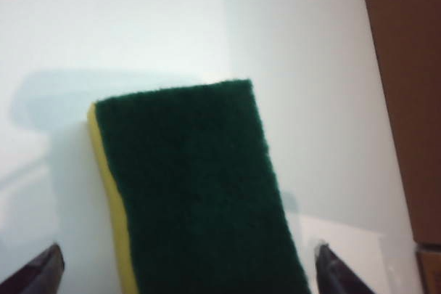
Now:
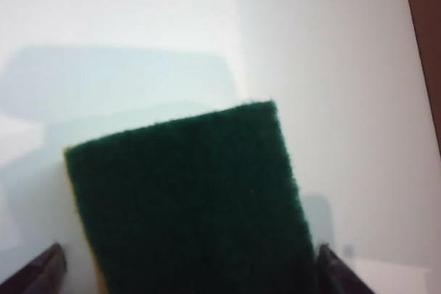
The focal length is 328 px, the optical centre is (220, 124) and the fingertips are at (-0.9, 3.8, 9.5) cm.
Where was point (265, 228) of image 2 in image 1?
[240, 172]
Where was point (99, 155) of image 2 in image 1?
[119, 108]
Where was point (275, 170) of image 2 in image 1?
[251, 132]
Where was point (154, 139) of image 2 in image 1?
[159, 101]
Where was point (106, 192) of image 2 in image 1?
[124, 134]
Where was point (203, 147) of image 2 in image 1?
[195, 109]
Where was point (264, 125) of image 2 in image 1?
[242, 97]
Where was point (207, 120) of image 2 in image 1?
[199, 90]
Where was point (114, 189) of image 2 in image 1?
[130, 132]
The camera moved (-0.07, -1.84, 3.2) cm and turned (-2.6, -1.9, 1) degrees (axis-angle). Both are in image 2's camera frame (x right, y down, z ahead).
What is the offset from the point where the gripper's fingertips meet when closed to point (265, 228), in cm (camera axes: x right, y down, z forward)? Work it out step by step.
Match in image 1: (240, 172)
Lens distortion: small
Without the rotation = (240, 172) rotated by (2.6, 1.9, -1) degrees = (252, 157)
Parallax in y = 157 − 228 = -71 px
Pixels from centre = 157 − 124 = 33 px
Depth = (focal length × move down − pixels from centre × move ahead) ÷ parallax = (328 × (-1.84) − 33 × 3.2) ÷ (-71) = (-603.52 − 105.6) ÷ (-71) = -709.12 ÷ (-71) = 10.0 cm
Right of the camera = (x − centre x) × depth ÷ focal length = (265 − 220) × 10.0 ÷ 328 = 1.4 cm
Down from the camera = (y − centre y) × depth ÷ focal length = (228 − 124) × 10.0 ÷ 328 = 3.2 cm
From the fingertips = (right, down, depth) − fingertips = (1.4, 3.2, 10.0) − (-0.9, 3.8, 9.5) = (2.3, -0.6, 0.5) cm
Between the fingers? maybe
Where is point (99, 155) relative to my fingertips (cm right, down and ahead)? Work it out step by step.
Match in image 1: (119, 108)
Lens distortion: small
Without the rotation = (119, 108) rotated by (2.6, 1.9, -1) degrees = (130, 95)
Parallax in y = 95 − 155 = -60 px
Pixels from centre = 95 − 124 = -29 px
Depth = (focal length × move down − pixels from centre × move ahead) ÷ parallax = (328 × (-1.84) − (-29) × 3.2) ÷ (-60) = (-603.52 − (-92.8)) ÷ (-60) = -510.72 ÷ (-60) = 8.5 cm
Right of the camera = (x − centre x) × depth ÷ focal length = (99 − 220) × 8.5 ÷ 328 = -3.1 cm
Down from the camera = (y − centre y) × depth ÷ focal length = (155 − 124) × 8.5 ÷ 328 = 0.8 cm
From the fingertips = (right, down, depth) − fingertips = (-3.1, 0.8, 8.5) − (-0.9, 3.8, 9.5) = (-2.2, -3.0, -1.0) cm
Between the fingers? no
